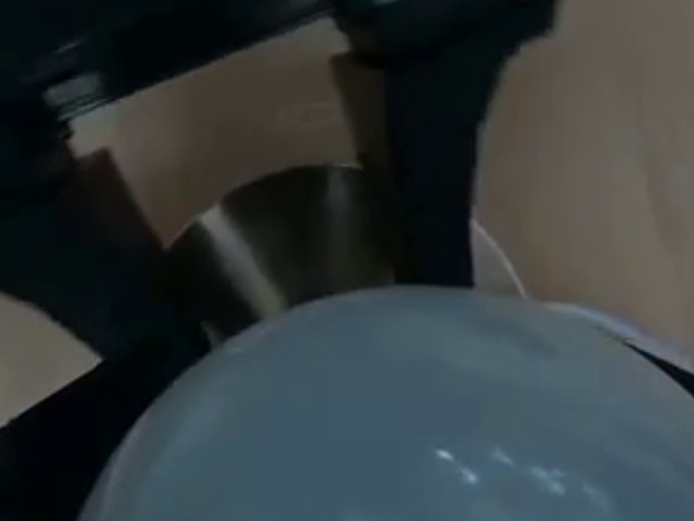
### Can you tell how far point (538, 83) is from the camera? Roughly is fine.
20 cm

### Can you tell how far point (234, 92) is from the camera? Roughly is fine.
20 cm

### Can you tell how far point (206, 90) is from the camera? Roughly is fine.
20 cm

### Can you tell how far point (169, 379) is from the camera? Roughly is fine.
9 cm

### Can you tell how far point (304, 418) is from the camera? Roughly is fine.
6 cm

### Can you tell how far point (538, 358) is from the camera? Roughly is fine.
7 cm

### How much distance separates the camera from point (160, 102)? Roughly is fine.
20 cm

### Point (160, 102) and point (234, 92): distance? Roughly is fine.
2 cm

